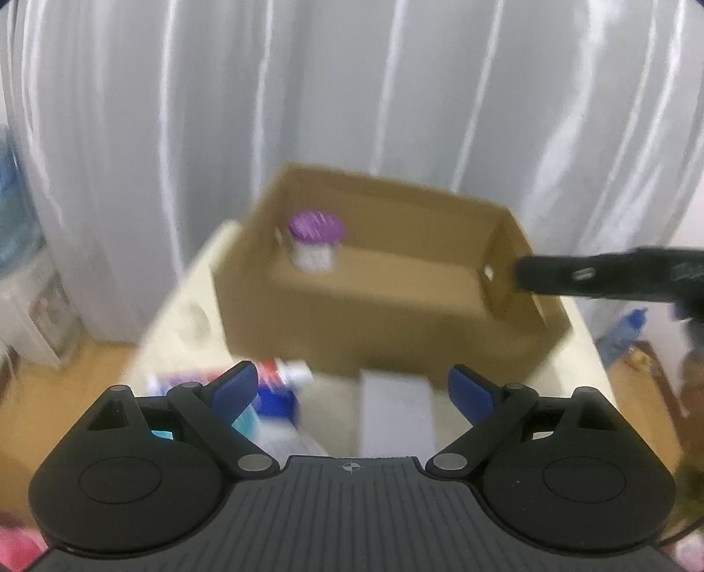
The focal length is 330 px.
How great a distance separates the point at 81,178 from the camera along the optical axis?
1.457 ft

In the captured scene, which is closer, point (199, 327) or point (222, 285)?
point (222, 285)

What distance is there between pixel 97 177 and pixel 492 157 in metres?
0.704

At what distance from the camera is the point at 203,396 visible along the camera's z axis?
0.092 metres

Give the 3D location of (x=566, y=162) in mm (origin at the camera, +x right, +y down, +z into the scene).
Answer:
(345, -207, 425)

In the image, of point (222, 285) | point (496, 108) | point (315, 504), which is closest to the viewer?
point (315, 504)

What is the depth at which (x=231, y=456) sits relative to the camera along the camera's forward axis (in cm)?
6.1

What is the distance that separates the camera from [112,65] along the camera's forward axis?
32.2 cm

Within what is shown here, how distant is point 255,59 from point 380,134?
25.2 centimetres

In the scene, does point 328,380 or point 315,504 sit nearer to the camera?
point 315,504

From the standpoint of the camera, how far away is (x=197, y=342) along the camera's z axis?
313 mm

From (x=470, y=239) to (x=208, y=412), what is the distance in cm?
39.7

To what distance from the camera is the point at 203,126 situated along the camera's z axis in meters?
0.449

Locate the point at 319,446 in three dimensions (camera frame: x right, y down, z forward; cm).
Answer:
(-2.9, 13.3, 25.7)

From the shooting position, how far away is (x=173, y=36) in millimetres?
323

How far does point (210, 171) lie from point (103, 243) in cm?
29.4

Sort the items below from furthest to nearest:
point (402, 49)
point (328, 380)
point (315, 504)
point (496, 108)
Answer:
point (496, 108) > point (402, 49) > point (328, 380) > point (315, 504)

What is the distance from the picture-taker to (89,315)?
728 mm

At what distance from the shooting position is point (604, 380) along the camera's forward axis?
340 mm

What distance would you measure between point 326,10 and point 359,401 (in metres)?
0.490

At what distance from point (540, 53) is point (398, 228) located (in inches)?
14.80

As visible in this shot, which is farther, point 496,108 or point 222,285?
point 496,108

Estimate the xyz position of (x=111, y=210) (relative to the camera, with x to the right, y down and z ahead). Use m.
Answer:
(-0.452, -0.149, 0.482)
